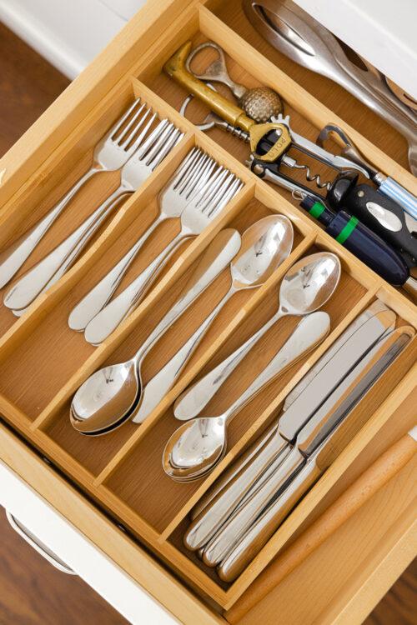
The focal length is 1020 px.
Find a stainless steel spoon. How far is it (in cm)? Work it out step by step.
Position in the image: (244, 277)
Endpoints: (133, 420), (286, 218)
Span in the image = sqrt((286 - 133)^2 + (420 - 218)^2) = 253 px
Real span: about 19.8 cm
Distance = focal length * real span / span in the image = 1020 * 19.8 / 253 = 79.8 cm
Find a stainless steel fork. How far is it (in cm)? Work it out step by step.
Position in the image: (167, 211)
Endpoints: (73, 329), (207, 156)
Span in the image = sqrt((207 - 73)^2 + (329 - 156)^2) = 219 px
Real span: about 17.1 cm
Distance = focal length * real span / span in the image = 1020 * 17.1 / 219 = 79.6 cm
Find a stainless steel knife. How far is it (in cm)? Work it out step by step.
Position in the image: (313, 453)
Endpoints: (223, 578), (405, 326)
Span in the image = sqrt((405 - 223)^2 + (578 - 326)^2) = 311 px
Real span: about 23.6 cm
Distance = focal length * real span / span in the image = 1020 * 23.6 / 311 = 77.4 cm
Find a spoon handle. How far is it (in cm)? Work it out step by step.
Position in the image: (174, 366)
Endpoints: (134, 421), (233, 287)
Span in the image = sqrt((233 - 134)^2 + (421 - 287)^2) = 167 px
Real span: about 12.8 cm
Distance = focal length * real span / span in the image = 1020 * 12.8 / 167 = 78.2 cm
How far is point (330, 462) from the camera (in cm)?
77.4
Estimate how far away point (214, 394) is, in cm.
79.2
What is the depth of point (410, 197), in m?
0.789
